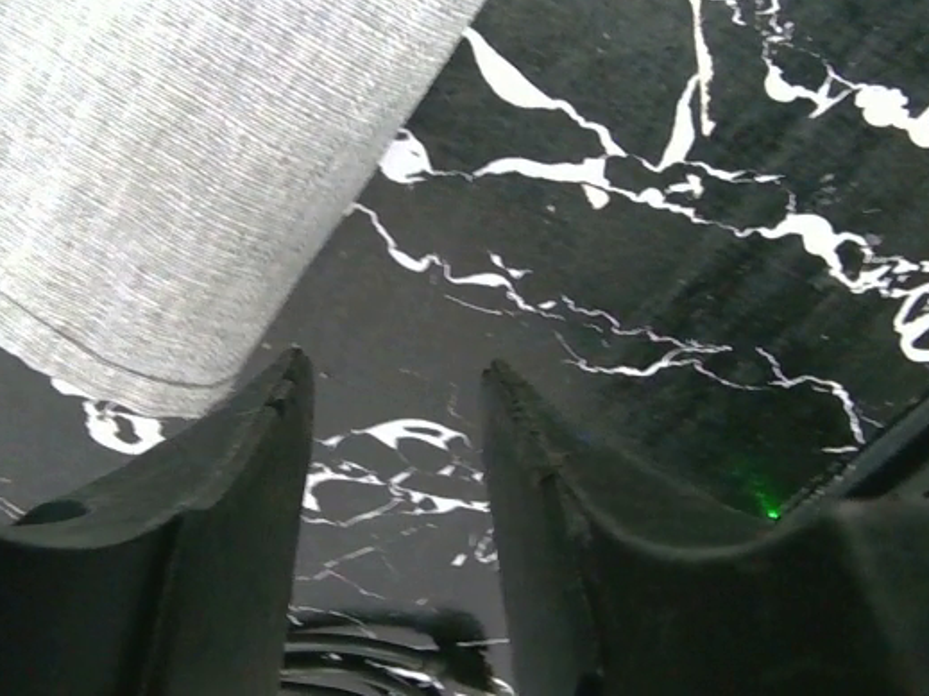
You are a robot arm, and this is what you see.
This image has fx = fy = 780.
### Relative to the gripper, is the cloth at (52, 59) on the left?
yes

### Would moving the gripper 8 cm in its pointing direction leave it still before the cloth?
no

